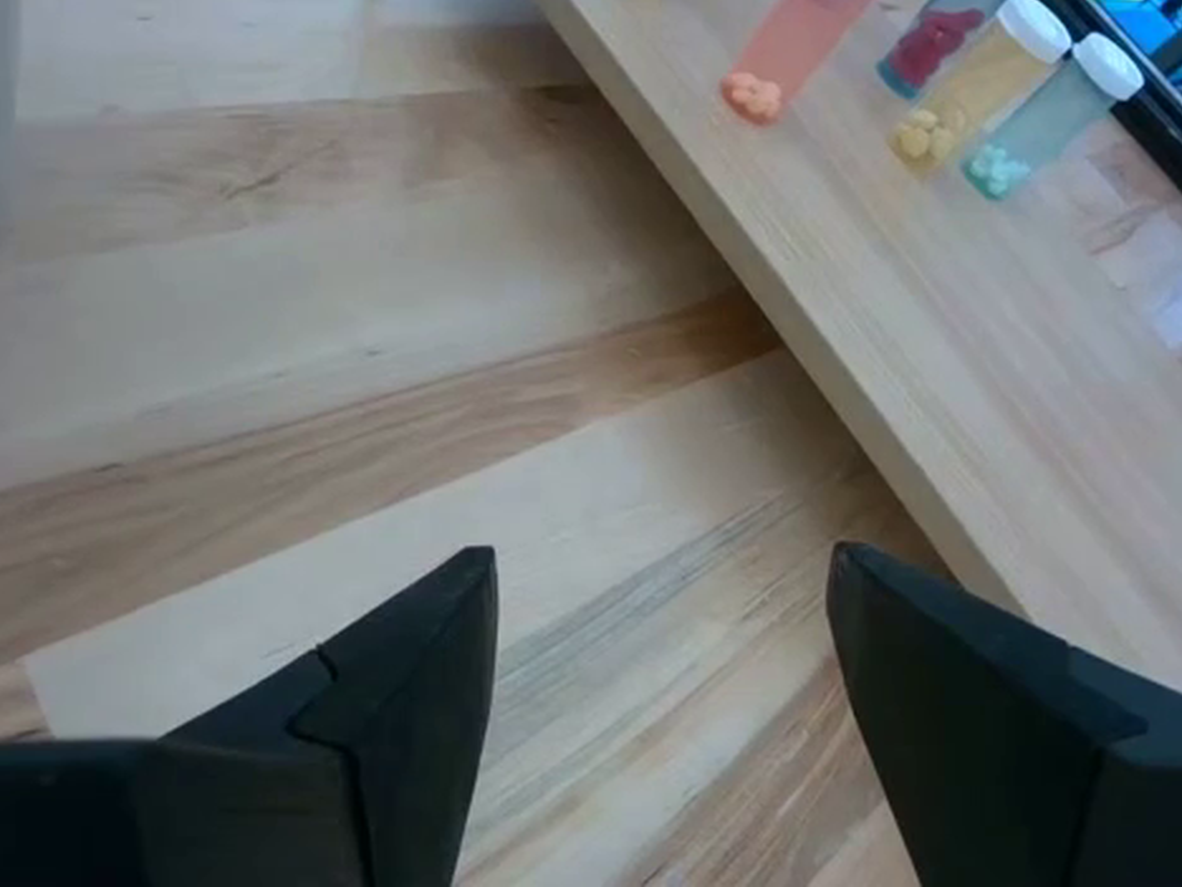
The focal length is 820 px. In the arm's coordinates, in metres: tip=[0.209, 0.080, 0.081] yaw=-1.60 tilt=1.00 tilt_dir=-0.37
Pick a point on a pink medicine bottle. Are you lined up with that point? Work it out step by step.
Pink medicine bottle: pixel (769, 74)
Where the gripper would land, going straight down: (432, 733)
Gap right in the picture ~ 0.075 m
Gap up in the picture ~ 0.211 m
Picture right, in the arm's axes = (cos(yaw), sin(yaw)) = (cos(-1.60), sin(-1.60)) = (-0.029, -1.000)
Picture up, in the arm's axes = (-sin(yaw), cos(yaw)) = (1.000, -0.029)
Move = gap right * picture right + gap up * picture up = 0.075 * (-0.029, -1.000) + 0.211 * (1.000, -0.029) = (0.209, -0.081) m
Goal = tip + move = (0.209, 0.080) + (0.209, -0.081) = (0.418, -0.001) m
Length of the move = sqrt(0.209**2 + (-0.081)**2) = 0.224 m
Lined up (within 0.02 m)? 0.224 >= 0.02, so no
